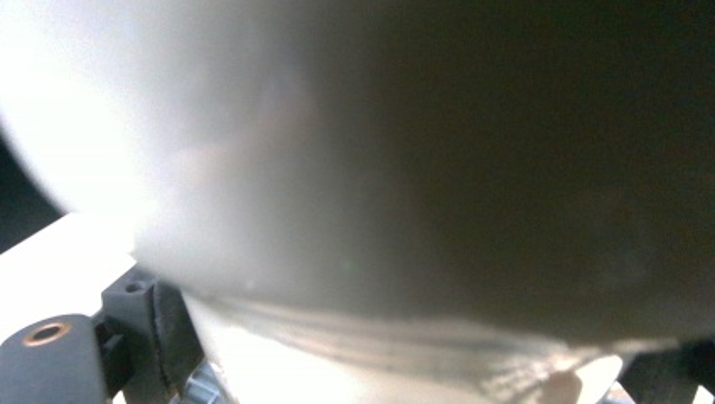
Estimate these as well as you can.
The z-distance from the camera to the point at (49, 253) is 14.6in.
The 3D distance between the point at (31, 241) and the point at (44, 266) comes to 2.3in.
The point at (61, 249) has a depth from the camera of 14.7in.
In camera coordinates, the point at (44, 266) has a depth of 14.0in.
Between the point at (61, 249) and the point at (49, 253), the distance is 0.4in.
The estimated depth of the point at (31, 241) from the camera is 15.3in.
